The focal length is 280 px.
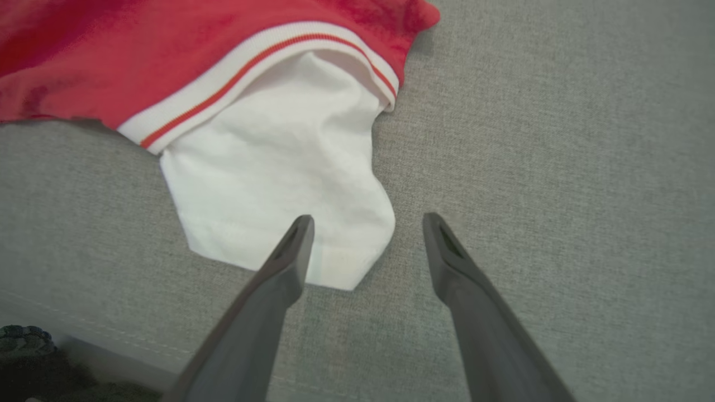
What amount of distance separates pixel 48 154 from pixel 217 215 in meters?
0.119

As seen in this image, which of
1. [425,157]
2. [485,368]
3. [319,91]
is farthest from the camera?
[425,157]

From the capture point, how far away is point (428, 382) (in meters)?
0.123

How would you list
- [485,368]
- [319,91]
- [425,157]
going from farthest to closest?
[425,157], [319,91], [485,368]

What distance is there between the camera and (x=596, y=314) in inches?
4.85

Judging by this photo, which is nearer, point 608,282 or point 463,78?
point 608,282

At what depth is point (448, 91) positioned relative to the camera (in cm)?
15.1

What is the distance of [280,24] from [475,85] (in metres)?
0.105

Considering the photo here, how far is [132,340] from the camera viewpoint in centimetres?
13.2

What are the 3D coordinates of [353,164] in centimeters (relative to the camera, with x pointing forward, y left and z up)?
(11.3, 0.1, 1.5)

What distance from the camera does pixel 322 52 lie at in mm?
112

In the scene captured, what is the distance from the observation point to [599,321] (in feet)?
0.402

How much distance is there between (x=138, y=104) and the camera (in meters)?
0.124

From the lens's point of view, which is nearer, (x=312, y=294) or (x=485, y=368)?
(x=485, y=368)

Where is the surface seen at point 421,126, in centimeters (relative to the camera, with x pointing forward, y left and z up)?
(14.5, -3.4, 3.9)

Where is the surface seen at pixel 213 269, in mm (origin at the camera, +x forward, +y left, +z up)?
(133, 69, -34)

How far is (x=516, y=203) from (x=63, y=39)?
25.3 centimetres

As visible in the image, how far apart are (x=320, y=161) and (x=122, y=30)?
0.130m

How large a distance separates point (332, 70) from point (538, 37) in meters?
0.140

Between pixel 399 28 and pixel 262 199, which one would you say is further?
pixel 399 28

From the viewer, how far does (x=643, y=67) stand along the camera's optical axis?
0.533 feet

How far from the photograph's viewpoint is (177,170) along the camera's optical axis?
0.124 m

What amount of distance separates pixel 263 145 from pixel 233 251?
47 mm
